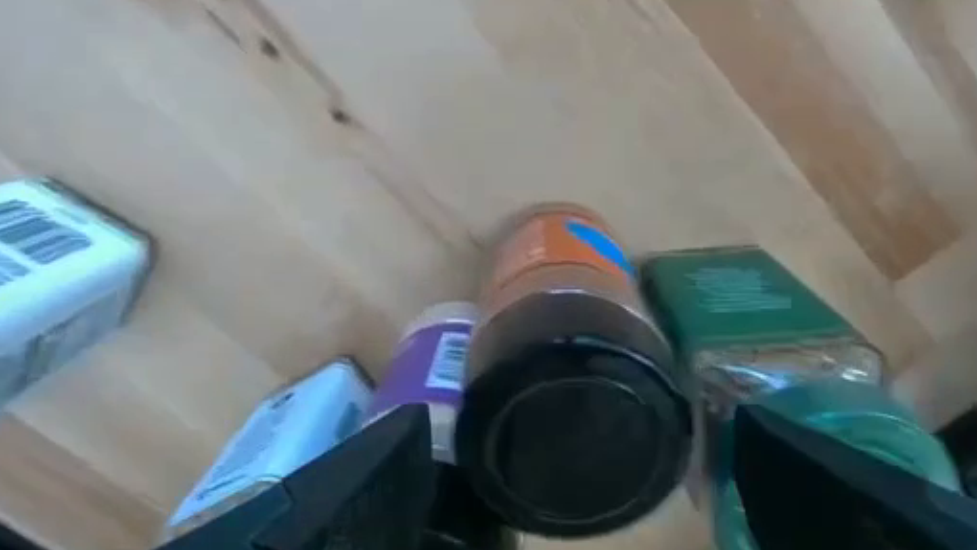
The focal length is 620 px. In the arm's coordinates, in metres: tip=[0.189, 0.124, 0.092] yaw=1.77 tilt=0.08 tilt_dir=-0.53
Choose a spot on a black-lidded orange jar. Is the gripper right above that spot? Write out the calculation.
Black-lidded orange jar: at (573, 420)
Where the gripper would land: (587, 422)
Error right in the image ≈ -0.003 m
Error up in the image ≈ 0.000 m
Image right, in the arm's axes = (cos(yaw), sin(yaw)) = (cos(1.77), sin(1.77)) = (-0.198, 0.980)
Image up, in the arm's axes = (-sin(yaw), cos(yaw)) = (-0.980, -0.198)
Move = error right × image right + error up × image up = -0.003 × (-0.198, 0.980) + 0.000 × (-0.980, -0.198) = (0.001, -0.003) m
Goal = tip + move = (0.189, 0.124) + (0.001, -0.003) = (0.190, 0.121) m
Distance to move = √(0.001² + (-0.003)²) = 0.003 m
Lined up (within 0.02 m)? 0.003 < 0.02, so yes
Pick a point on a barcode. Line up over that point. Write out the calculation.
Barcode: at (23, 230)
Where the gripper would land: (587, 422)
Error right in the image ≈ -0.155 m
Error up in the image ≈ 0.015 m
Image right, in the arm's axes = (cos(yaw), sin(yaw)) = (cos(1.77), sin(1.77)) = (-0.198, 0.980)
Image up, in the arm's axes = (-sin(yaw), cos(yaw)) = (-0.980, -0.198)
Move = error right × image right + error up × image up = -0.155 × (-0.198, 0.980) + 0.015 × (-0.980, -0.198) = (0.016, -0.155) m
Goal = tip + move = (0.189, 0.124) + (0.016, -0.155) = (0.205, -0.031) m
Distance to move = √(0.016² + (-0.155)²) = 0.156 m
Lined up before the move (within 0.02 m)? 0.156 ≥ 0.02, so no
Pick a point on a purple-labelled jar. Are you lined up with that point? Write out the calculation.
Purple-labelled jar: at (441, 351)
Where the gripper would land: (587, 422)
Error right in the image ≈ -0.038 m
Error up in the image ≈ -0.019 m, ignoring height (the point only appears above the landing spot because of the viewpoint)
Image right, in the arm's axes = (cos(yaw), sin(yaw)) = (cos(1.77), sin(1.77)) = (-0.198, 0.980)
Image up, in the arm's axes = (-sin(yaw), cos(yaw)) = (-0.980, -0.198)
Move = error right × image right + error up × image up = -0.038 × (-0.198, 0.980) + (-0.019) × (-0.980, -0.198) = (0.026, -0.033) m
Goal = tip + move = (0.189, 0.124) + (0.026, -0.033) = (0.215, 0.091) m
Distance to move = √(0.026² + (-0.033)²) = 0.042 m
Lined up (within 0.02 m)? 0.042 ≥ 0.02, so no
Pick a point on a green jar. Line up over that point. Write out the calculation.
Green jar: at (746, 320)
Where the gripper would land: (587, 422)
Error right in the image ≈ 0.039 m
Error up in the image ≈ 0.001 m
Image right, in the arm's axes = (cos(yaw), sin(yaw)) = (cos(1.77), sin(1.77)) = (-0.198, 0.980)
Image up, in the arm's axes = (-sin(yaw), cos(yaw)) = (-0.980, -0.198)
Move = error right × image right + error up × image up = 0.039 × (-0.198, 0.980) + 0.001 × (-0.980, -0.198) = (-0.009, 0.038) m
Goal = tip + move = (0.189, 0.124) + (-0.009, 0.038) = (0.180, 0.162) m
Distance to move = √((-0.009)² + 0.038²) = 0.039 m
Lined up before the move (within 0.02 m)? 0.039 ≥ 0.02, so no
